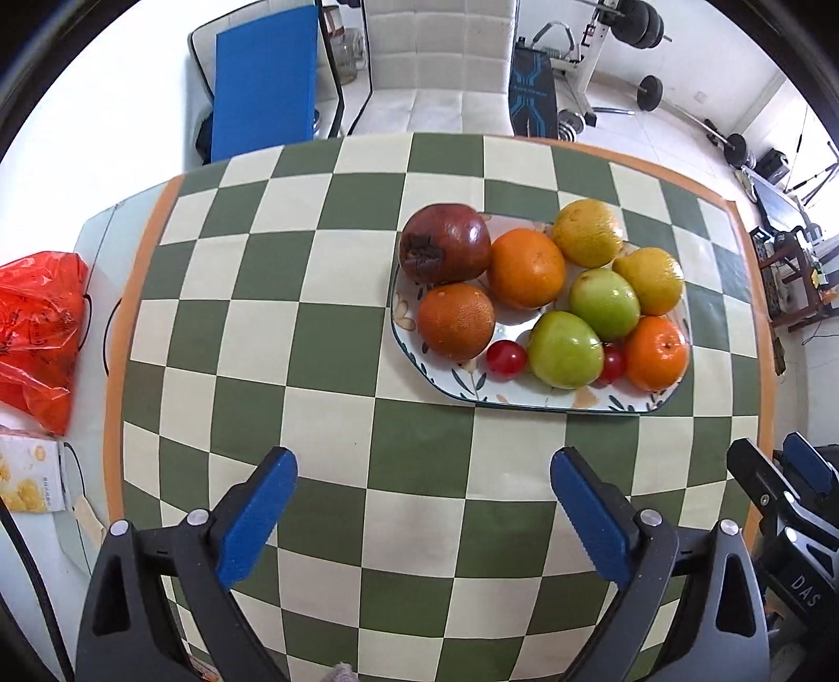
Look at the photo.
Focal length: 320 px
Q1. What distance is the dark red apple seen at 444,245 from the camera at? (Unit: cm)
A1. 19.4cm.

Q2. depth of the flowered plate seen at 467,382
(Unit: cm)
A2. 23.8cm.

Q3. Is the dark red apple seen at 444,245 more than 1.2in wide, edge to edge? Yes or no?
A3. Yes.

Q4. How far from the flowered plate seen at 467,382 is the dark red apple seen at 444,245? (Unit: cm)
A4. 10.1cm.

